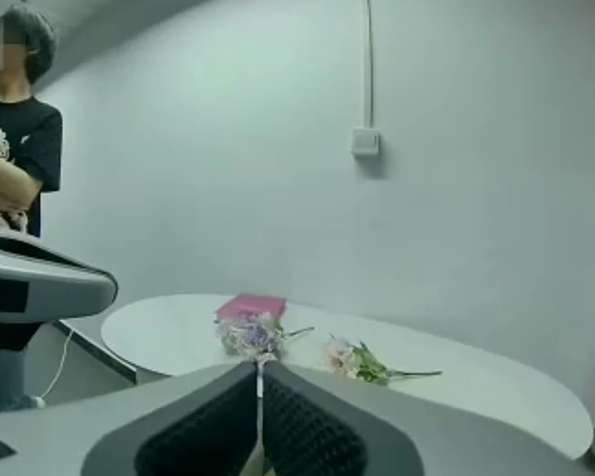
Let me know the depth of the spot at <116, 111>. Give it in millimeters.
Roughly 1386 millimeters from the viewpoint.
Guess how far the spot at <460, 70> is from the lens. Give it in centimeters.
77.8 centimeters.
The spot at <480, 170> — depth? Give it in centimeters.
The depth is 77.7 centimeters.
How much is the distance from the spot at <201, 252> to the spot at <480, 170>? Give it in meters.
The distance is about 1.085 meters.
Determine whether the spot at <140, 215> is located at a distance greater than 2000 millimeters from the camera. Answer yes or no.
No
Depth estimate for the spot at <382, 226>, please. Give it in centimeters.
The depth is 89.1 centimeters.
